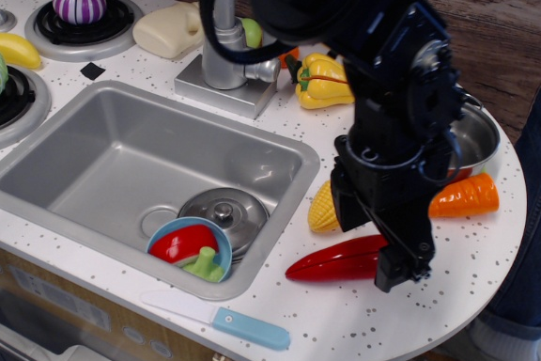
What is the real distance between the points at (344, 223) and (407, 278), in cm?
5.7
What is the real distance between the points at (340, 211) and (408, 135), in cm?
11.2
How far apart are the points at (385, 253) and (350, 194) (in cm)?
5.7
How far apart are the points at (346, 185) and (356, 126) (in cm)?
7.7
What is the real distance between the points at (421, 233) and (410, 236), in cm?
0.6
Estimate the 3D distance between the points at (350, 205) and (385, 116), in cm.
12.2
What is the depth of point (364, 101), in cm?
28.0
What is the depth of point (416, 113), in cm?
25.9
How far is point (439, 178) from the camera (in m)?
0.325
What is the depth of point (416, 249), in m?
0.313
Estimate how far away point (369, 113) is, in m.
0.283
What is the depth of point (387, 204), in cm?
32.5
